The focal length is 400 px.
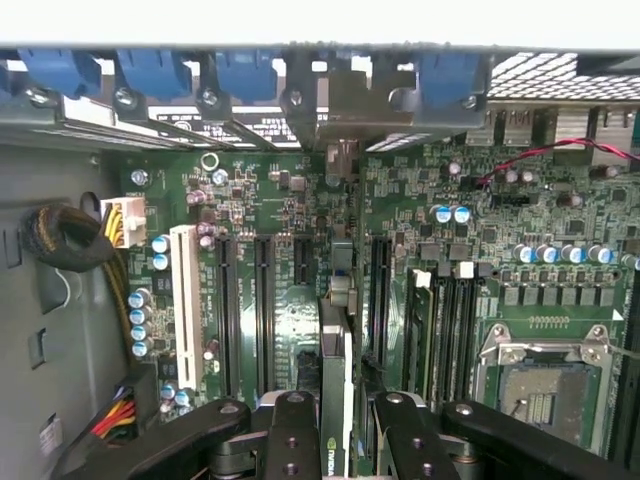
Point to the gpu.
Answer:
[337, 384]

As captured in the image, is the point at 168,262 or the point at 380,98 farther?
the point at 168,262

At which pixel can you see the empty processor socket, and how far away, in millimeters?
(544, 384), 220 millimeters

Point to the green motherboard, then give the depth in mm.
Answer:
(290, 200), 206 mm

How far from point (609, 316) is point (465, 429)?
176mm

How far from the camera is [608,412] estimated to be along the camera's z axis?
0.225m

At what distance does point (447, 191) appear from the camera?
0.671 feet

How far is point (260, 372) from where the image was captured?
219 millimetres

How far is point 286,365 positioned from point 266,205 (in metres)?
0.089

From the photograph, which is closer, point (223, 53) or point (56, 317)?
point (223, 53)

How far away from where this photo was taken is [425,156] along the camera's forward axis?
0.202 meters

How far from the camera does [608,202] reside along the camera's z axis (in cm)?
20.6

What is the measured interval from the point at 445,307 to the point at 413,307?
0.017 metres

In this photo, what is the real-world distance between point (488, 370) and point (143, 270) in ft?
0.651

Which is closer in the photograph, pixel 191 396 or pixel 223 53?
pixel 223 53

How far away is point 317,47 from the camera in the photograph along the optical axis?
5.3 centimetres

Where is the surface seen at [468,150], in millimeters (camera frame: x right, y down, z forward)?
(76, -48, 199)

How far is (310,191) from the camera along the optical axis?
0.205 meters

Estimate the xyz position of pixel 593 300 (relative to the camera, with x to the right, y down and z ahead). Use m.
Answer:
(0.147, 0.030, 0.208)

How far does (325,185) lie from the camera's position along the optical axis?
20.5 cm
